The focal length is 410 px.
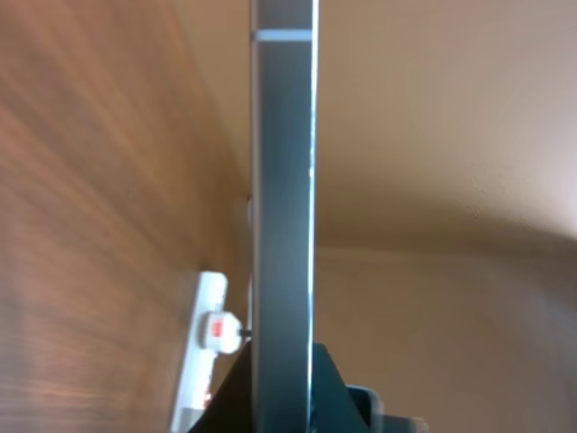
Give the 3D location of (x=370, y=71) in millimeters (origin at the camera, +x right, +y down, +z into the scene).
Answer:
(99, -177, 500)

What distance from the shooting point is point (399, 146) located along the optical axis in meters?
0.631

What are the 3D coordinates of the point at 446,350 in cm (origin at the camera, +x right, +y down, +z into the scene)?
(33.2, 28.2, 86.1)

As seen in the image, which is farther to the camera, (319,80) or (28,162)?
(319,80)

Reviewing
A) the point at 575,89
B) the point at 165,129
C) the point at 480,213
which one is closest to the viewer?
the point at 165,129

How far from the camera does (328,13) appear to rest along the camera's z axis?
1.402ft

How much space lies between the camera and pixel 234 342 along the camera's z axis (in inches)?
20.42

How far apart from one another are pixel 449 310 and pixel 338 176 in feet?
1.388

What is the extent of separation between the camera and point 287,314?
0.062 metres

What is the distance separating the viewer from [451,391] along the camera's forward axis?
827 millimetres

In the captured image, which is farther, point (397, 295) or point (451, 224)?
point (397, 295)

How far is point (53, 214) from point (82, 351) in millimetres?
109

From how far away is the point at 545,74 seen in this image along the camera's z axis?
19.42 inches

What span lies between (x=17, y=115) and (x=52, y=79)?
4.2cm

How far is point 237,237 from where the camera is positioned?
73.5cm

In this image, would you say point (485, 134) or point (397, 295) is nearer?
point (485, 134)

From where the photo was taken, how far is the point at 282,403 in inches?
2.47

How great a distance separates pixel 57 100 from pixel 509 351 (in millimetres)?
919

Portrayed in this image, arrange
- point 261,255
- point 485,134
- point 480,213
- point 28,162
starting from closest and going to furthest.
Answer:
point 261,255
point 28,162
point 485,134
point 480,213

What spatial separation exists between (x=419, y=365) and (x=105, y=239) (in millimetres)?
728

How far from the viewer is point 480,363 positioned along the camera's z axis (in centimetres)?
84.5

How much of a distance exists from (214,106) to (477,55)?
341mm

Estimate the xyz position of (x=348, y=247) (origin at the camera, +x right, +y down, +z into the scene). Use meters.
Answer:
(0.141, 0.073, 0.967)
